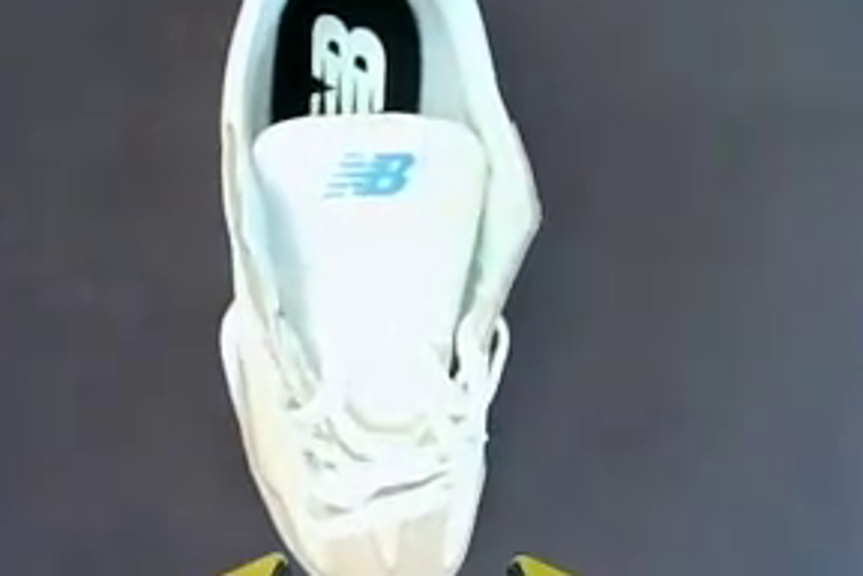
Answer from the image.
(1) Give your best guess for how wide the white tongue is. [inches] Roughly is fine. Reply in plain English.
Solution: My estimate is 2in.
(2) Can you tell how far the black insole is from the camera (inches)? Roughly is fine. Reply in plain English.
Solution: Estimated at 9in.
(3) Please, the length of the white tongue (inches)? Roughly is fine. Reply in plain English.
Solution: It measures roughly 4in.
